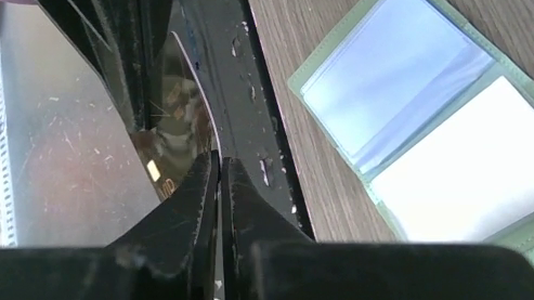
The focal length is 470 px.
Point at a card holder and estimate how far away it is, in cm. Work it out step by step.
Location: (405, 77)
Endpoints: (391, 224), (526, 75)
Apparent size = sqrt((526 - 391)^2 + (224 - 75)^2) = 201 px
Actual size: about 10.2 cm
Depth = focal length * actual size / apparent size = 470 * 10.2 / 201 = 23.9 cm
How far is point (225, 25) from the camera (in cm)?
37.2
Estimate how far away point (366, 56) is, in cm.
27.5
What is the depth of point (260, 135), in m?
0.341
